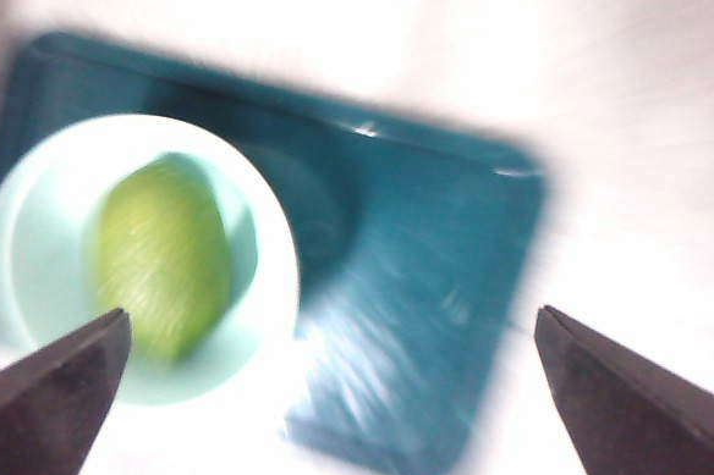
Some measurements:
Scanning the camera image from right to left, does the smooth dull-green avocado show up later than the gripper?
yes
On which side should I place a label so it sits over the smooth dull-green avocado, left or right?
left
